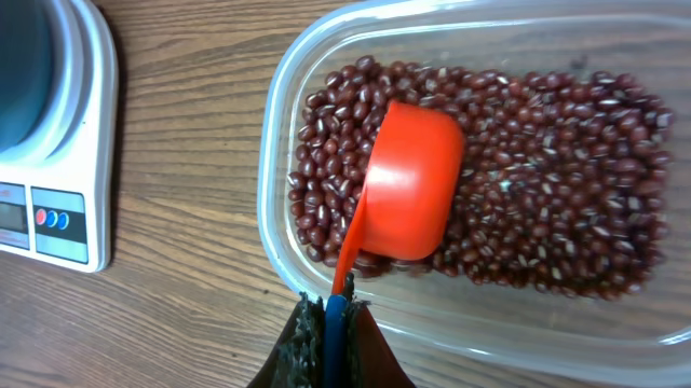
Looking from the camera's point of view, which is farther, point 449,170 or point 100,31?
point 100,31

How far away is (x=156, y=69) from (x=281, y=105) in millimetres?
183

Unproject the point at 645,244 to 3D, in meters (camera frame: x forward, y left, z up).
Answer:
(0.128, -0.111, -0.019)

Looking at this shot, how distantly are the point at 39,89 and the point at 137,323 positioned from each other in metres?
0.178

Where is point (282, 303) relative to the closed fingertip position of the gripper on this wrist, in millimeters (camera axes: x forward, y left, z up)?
(125, 38, -35)

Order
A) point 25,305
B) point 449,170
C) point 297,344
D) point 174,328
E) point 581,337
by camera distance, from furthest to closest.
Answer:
point 25,305 → point 174,328 → point 581,337 → point 449,170 → point 297,344

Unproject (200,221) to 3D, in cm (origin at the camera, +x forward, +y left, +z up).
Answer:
(24.5, 10.0, -2.0)

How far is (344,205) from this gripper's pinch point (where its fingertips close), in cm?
6.3

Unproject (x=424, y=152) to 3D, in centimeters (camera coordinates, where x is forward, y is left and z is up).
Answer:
(12.7, -3.0, 1.4)

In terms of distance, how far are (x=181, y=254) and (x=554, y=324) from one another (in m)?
0.233

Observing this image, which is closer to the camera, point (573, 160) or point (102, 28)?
point (573, 160)

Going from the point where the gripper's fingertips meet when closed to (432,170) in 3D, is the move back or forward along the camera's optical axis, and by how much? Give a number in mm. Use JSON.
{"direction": "forward", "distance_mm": 31}

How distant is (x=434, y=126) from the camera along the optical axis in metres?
0.132

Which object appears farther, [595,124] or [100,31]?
[100,31]

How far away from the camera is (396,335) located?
193mm

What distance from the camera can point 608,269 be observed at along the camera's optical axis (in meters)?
0.132

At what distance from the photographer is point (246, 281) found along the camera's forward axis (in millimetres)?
230

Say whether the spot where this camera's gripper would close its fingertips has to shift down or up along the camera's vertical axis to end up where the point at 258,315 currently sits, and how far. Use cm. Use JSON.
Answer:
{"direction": "down", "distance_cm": 4.5}

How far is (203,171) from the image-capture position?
0.245 meters

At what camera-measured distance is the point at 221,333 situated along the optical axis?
23.7 centimetres

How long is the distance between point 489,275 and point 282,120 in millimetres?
110

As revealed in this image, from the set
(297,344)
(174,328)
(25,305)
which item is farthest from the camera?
(25,305)

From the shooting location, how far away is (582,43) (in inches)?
6.40

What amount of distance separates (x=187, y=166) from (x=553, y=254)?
0.229 metres

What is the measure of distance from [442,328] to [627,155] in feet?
0.378

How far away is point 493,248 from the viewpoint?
0.495 feet

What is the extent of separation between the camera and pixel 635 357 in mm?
155
